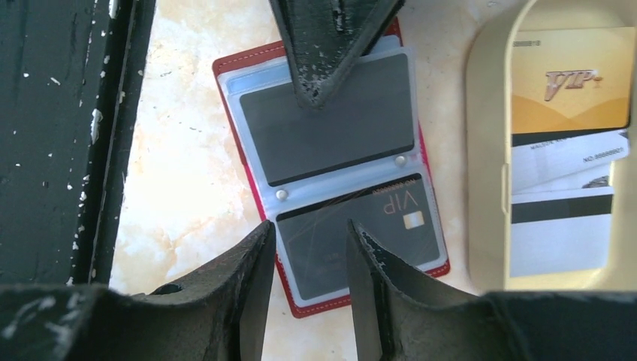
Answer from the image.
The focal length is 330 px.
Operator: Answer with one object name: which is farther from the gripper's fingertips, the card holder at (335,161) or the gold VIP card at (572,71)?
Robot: gold VIP card
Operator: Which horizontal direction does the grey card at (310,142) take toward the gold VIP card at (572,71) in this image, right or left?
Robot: right
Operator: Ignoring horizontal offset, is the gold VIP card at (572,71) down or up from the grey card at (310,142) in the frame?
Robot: up
